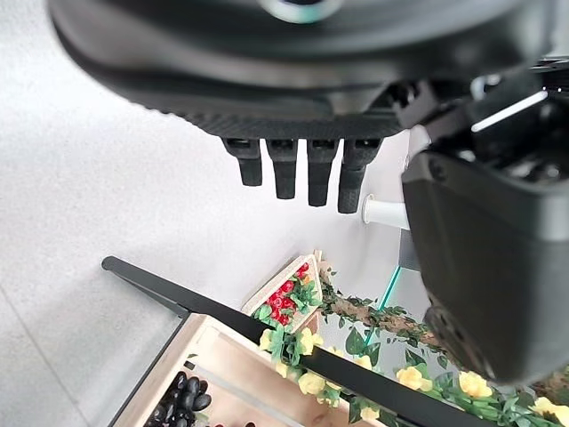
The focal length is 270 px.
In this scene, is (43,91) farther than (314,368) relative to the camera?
Yes

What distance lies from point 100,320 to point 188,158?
0.45m

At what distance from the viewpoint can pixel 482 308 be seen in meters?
0.07

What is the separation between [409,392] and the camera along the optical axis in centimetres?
27.8

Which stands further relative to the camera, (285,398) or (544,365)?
(285,398)

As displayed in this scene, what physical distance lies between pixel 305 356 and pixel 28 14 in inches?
27.73

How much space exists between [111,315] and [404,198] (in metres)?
0.76

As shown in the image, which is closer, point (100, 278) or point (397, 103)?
point (397, 103)

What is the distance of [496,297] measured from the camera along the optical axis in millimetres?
65

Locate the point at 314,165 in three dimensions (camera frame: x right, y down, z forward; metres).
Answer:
(0.007, -0.026, 0.125)

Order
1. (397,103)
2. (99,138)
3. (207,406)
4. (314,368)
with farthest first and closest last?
(99,138) → (207,406) → (314,368) → (397,103)

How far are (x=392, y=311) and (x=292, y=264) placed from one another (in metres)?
0.47

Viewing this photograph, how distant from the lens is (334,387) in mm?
345

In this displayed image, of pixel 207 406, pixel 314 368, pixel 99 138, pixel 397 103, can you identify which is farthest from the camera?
pixel 99 138

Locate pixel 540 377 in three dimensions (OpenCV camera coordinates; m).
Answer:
(0.063, 0.041, 0.070)

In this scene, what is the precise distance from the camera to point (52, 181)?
0.51 m

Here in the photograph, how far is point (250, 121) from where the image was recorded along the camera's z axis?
6.9cm

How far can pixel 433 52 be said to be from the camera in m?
0.04

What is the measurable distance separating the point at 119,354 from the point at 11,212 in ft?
1.30

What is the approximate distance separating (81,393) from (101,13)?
0.82 meters

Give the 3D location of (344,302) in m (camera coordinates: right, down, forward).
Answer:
(0.211, 0.366, 1.237)

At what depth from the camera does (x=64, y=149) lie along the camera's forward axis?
517 mm

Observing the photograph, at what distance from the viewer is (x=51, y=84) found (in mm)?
486
